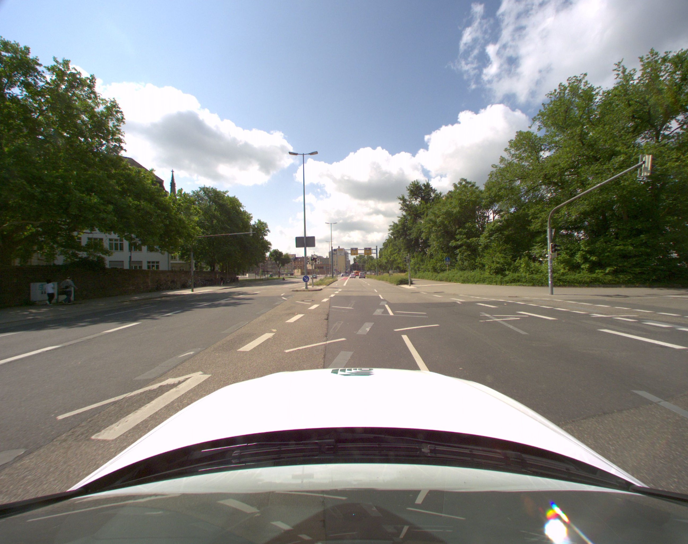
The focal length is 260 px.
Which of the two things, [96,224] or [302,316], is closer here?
[302,316]

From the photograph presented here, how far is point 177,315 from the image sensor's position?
402 inches

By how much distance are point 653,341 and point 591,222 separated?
23.1 meters

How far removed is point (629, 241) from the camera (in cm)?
1890

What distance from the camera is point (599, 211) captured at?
19747 mm

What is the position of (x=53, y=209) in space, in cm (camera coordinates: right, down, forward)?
(-1581, -323, 1377)

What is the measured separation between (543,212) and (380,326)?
21205 millimetres

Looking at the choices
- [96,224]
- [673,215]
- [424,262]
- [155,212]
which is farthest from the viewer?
[424,262]

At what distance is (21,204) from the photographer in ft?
47.6

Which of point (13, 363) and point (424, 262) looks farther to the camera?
point (424, 262)

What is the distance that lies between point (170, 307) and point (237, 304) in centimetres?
338

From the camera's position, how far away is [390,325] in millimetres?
7168

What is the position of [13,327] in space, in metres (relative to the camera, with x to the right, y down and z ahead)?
(-12.33, 2.06, 9.48)

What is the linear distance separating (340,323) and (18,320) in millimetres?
14367

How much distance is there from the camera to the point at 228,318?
8954 millimetres

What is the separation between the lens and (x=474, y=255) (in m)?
27.5

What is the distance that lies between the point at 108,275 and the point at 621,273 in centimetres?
3936

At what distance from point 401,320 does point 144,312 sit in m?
11.7

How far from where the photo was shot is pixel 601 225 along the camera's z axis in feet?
68.3

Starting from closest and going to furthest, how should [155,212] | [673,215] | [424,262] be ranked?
[155,212]
[673,215]
[424,262]

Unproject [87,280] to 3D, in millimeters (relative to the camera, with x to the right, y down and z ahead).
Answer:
(-19547, 719, 19261)

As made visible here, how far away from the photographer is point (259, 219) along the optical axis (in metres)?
54.9

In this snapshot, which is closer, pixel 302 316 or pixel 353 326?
pixel 353 326
